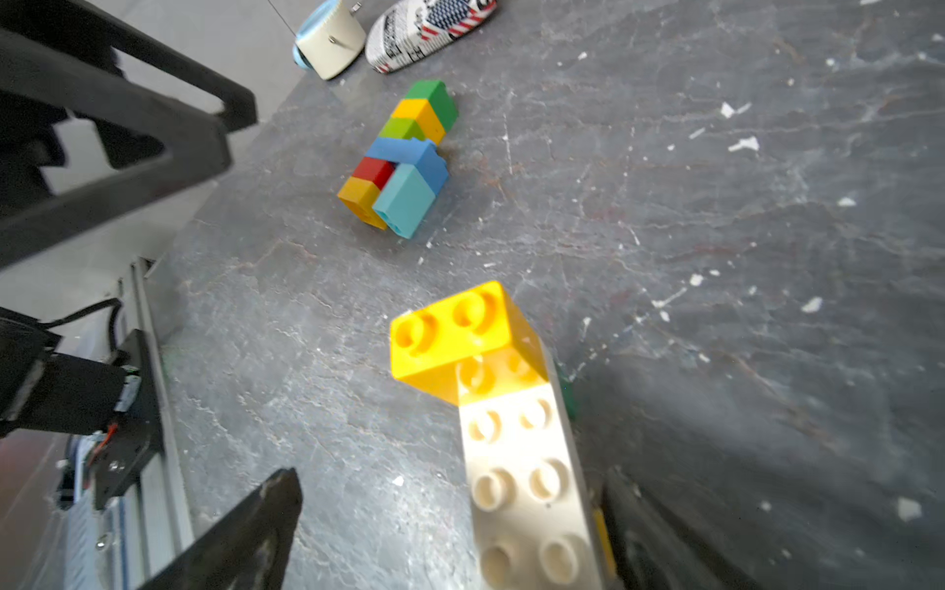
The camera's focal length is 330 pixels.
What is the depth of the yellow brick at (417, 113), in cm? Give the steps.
Actual size ≈ 4.0 cm
Opposite edges: (399, 103), (444, 129)
Size in the image = √((444 - 399)² + (129 - 103)²) = 52 px
Depth = focal length × actual size / size in the image = 330 × 4.0 / 52 = 25.4 cm
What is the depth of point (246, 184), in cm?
44.3
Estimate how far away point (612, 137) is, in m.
0.199
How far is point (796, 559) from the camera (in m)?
0.102
